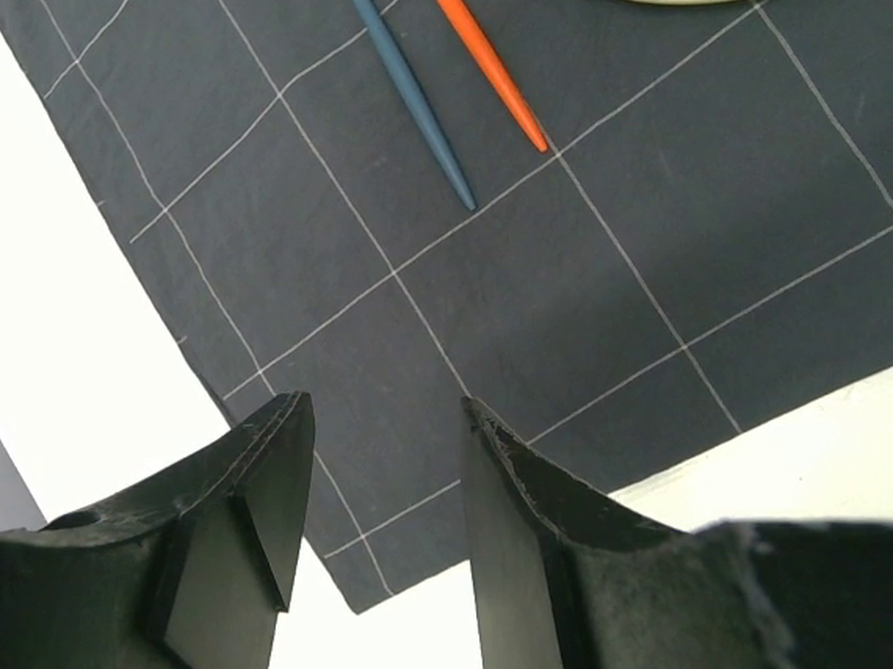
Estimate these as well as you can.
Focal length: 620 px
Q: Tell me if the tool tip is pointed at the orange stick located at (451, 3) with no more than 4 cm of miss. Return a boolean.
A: True
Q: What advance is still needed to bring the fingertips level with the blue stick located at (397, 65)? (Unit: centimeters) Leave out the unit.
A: 17.9
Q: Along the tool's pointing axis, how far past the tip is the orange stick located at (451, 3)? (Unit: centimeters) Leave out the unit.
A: 18.9
